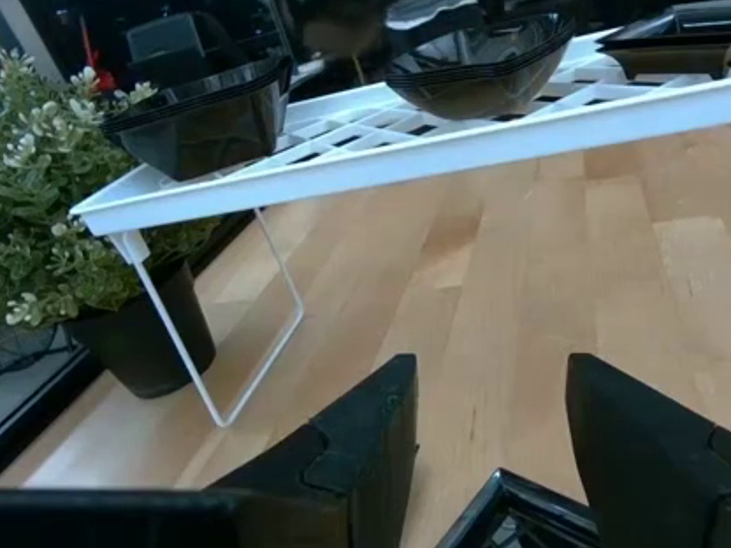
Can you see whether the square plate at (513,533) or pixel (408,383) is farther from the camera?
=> the square plate at (513,533)
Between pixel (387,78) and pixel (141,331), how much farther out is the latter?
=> 4.9 in
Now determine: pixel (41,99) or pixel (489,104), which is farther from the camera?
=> pixel (41,99)
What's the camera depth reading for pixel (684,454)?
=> 2.5 in
